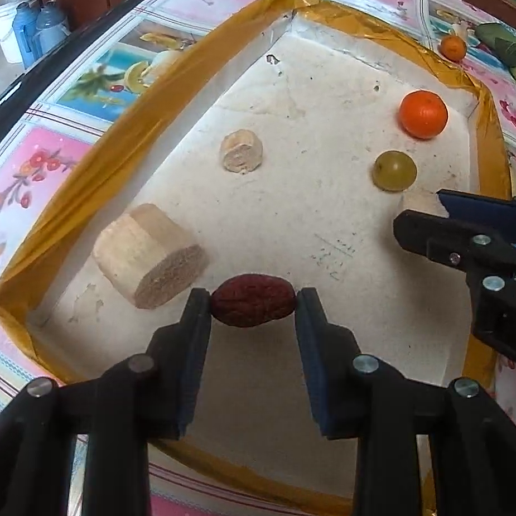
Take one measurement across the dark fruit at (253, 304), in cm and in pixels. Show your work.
Actual span ≈ 1.9 cm
Edge pixels: (253, 274), (253, 326)
Span in pixels = 326 - 274 = 52 px
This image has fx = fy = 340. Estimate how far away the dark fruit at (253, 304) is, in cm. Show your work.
Distance = focal length · actual span / span in pixels = 340 · 1.9 / 52 = 12.4 cm
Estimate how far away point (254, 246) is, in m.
0.163
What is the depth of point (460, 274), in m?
0.166
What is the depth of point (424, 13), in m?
0.384
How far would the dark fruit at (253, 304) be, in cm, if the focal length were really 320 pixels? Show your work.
Distance = focal length · actual span / span in pixels = 320 · 1.9 / 52 = 11.7 cm
